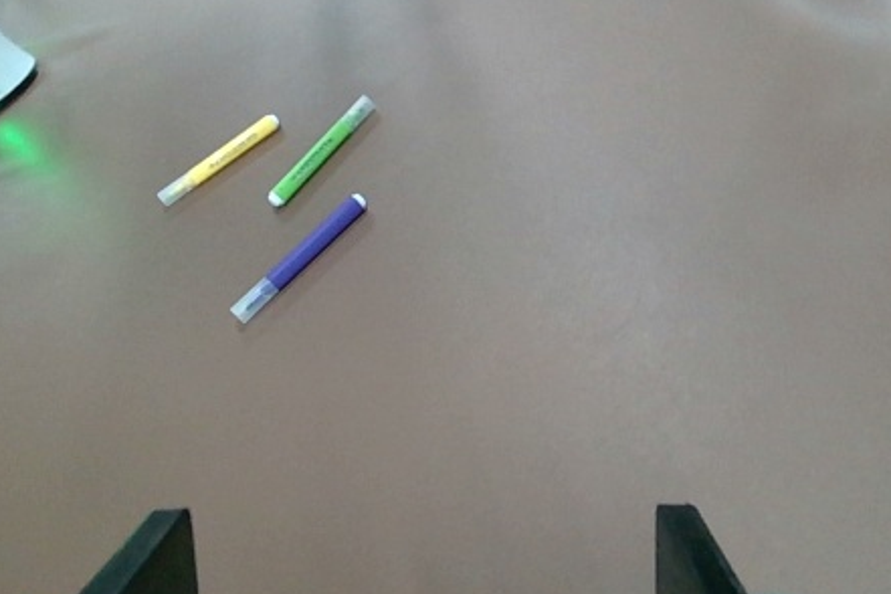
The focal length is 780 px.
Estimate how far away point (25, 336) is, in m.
0.67
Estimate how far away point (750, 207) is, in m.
0.48
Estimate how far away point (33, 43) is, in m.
1.18
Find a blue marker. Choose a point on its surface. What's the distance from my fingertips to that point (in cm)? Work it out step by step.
Where the fingertips would meet: pixel (426, 518), depth ≈ 16.4 cm
Blue marker: pixel (344, 215), depth ≈ 60.7 cm
Forward = object depth − fingertip depth = 60.7 − 16.4 = 44.3 cm
Right of the fingertips ≈ -9.2 cm
Down from the fingertips ≈ -7.4 cm
Distance = √(forward² + right² + down²) = √(44.3² + (-9.2)² + (-7.4)²) = 45.8 cm
